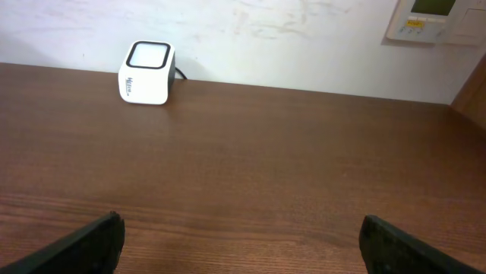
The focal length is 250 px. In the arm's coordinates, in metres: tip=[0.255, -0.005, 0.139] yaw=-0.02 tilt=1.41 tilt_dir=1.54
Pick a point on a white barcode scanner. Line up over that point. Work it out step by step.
White barcode scanner: pixel (147, 69)
Spot straight below the gripper: below the picture
Gap right in the picture ≈ -0.170 m
Gap up in the picture ≈ 0.388 m
Picture right, in the arm's axes = (cos(yaw), sin(yaw)) = (cos(-0.02), sin(-0.02)) = (1.000, -0.020)
Picture up, in the arm's axes = (-sin(yaw), cos(yaw)) = (0.020, 1.000)
Move = gap right × picture right + gap up × picture up = -0.170 × (1.000, -0.020) + 0.388 × (0.020, 1.000) = (-0.162, 0.391) m
New position = tip + move = (0.255, -0.005) + (-0.162, 0.391) = (0.093, 0.386) m
Distance to move = √((-0.162)² + 0.391²) = 0.423 m
Lined up already (within 0.02 m)? 0.423 ≥ 0.02, so no
